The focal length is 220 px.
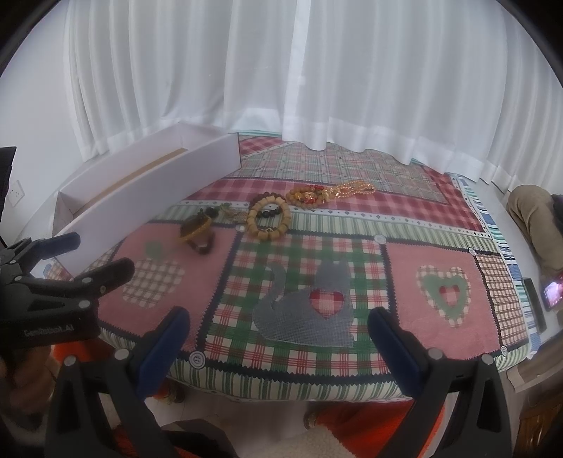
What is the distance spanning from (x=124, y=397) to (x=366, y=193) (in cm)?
50.1

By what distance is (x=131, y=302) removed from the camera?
26.0cm

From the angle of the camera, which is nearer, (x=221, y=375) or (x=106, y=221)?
(x=221, y=375)

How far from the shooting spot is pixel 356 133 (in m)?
0.562

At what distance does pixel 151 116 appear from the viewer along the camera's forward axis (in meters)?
0.650

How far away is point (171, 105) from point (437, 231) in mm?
910

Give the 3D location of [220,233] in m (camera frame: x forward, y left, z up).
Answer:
(0.362, 0.099, 0.015)

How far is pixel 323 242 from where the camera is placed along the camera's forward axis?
347 millimetres

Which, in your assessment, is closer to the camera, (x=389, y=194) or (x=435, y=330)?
(x=435, y=330)

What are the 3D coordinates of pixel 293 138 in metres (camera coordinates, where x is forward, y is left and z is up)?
(0.633, -0.052, 0.330)

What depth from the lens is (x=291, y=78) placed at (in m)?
0.501

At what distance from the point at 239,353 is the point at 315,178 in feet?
1.328

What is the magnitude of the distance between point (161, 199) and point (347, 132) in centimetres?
54.8

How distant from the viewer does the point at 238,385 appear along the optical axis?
7.98 inches

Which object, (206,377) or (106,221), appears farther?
(106,221)

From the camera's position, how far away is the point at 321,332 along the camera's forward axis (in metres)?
0.244

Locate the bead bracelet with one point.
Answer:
[269, 218]

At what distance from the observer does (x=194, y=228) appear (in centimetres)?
32.6
